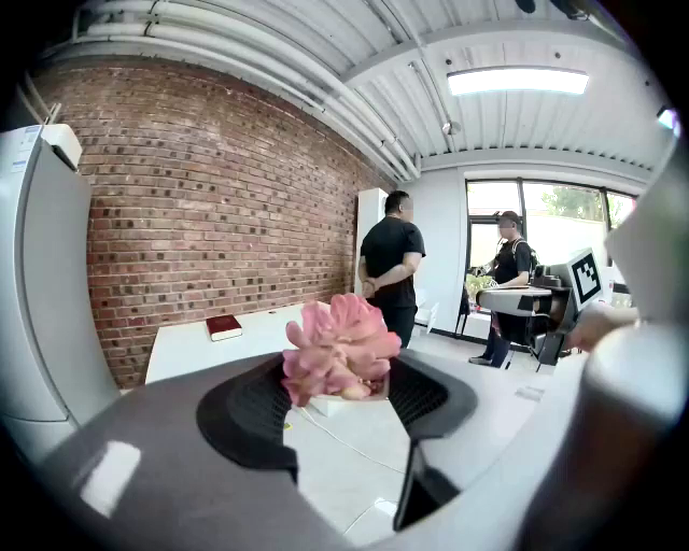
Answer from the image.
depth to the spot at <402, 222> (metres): 1.03
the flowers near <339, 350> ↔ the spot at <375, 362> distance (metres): 0.02
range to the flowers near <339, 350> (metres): 0.08
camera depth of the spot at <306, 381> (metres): 0.07
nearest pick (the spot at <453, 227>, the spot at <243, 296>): spot at <243, 296>
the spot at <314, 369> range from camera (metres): 0.07
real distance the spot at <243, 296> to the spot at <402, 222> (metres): 1.19
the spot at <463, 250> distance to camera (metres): 2.17
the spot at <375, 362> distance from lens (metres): 0.08
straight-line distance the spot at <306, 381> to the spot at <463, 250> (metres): 2.87
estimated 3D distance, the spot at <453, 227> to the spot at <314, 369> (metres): 2.93
